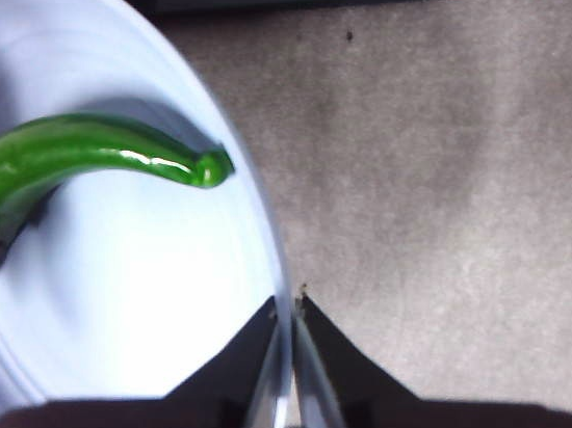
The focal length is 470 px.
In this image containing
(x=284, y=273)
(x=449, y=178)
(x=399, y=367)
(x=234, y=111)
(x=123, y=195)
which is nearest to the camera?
(x=284, y=273)

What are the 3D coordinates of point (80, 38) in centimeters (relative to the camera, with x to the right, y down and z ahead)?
(-6.4, -5.4, 14.7)

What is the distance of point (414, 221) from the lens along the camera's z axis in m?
0.197

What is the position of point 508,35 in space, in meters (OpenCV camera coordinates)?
(0.081, -0.065, 0.172)

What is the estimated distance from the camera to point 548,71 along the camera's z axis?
6.61 inches

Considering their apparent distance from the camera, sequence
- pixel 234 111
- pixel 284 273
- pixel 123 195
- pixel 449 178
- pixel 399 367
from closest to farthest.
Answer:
pixel 284 273, pixel 123 195, pixel 449 178, pixel 399 367, pixel 234 111

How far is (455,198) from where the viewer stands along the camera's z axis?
0.188 meters

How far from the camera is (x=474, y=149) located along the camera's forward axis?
0.182 m

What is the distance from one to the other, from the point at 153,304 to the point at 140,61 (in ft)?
0.276

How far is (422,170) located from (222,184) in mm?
90

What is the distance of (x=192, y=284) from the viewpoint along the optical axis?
6.34 inches

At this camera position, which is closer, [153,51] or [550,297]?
[153,51]

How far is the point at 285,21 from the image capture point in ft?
0.695

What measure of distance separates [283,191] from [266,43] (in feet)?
0.226

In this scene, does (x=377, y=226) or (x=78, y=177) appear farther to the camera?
(x=377, y=226)

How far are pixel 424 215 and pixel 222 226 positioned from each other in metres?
0.090

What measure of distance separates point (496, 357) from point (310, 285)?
0.277 ft

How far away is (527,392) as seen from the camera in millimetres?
185

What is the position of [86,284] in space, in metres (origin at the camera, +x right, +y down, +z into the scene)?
(-0.077, 0.027, 0.182)

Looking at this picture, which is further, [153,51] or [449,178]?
[449,178]

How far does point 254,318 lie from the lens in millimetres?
113

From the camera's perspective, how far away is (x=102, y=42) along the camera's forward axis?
14.4 cm

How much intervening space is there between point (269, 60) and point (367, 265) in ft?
0.342
